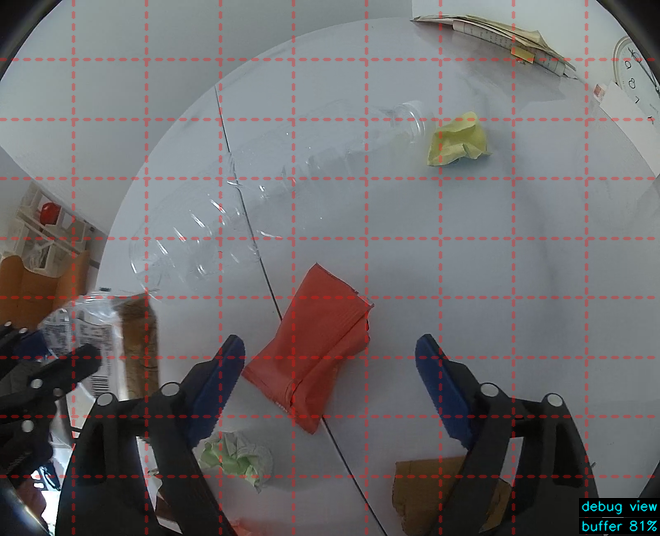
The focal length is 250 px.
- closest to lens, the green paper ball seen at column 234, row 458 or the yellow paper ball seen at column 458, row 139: green paper ball
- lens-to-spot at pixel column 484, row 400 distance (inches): 2.4
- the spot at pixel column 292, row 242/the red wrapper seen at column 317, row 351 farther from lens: spot at pixel column 292, row 242
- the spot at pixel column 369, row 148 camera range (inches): 7.3
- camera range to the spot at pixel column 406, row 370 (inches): 5.0
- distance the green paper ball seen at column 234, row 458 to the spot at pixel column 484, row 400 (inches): 4.6
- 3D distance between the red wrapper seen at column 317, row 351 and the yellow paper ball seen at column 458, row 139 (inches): 6.9
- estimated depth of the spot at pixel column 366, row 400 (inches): 4.9
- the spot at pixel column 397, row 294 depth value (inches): 5.6
